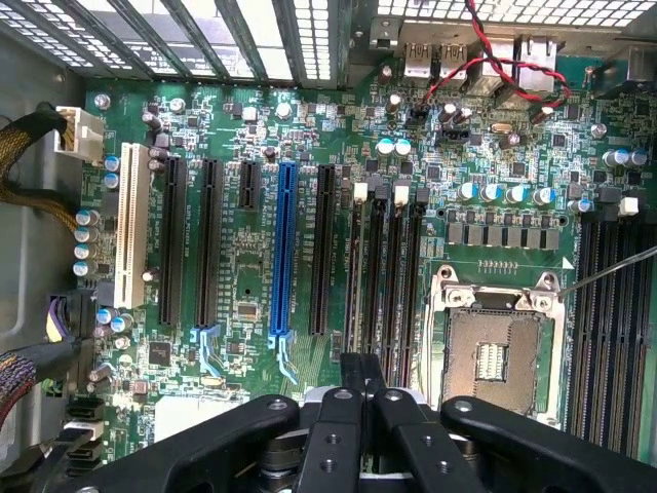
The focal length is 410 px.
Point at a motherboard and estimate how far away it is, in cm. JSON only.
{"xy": [270, 231], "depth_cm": 22.2}
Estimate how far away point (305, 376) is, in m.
0.223
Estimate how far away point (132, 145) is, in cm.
20.7
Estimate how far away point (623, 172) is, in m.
0.217
